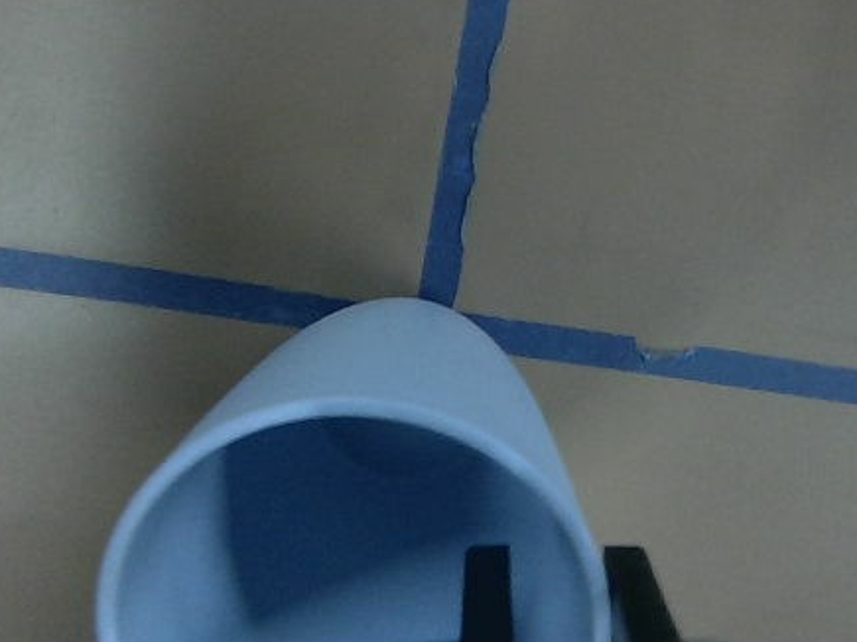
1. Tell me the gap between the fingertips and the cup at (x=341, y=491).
8.7 centimeters
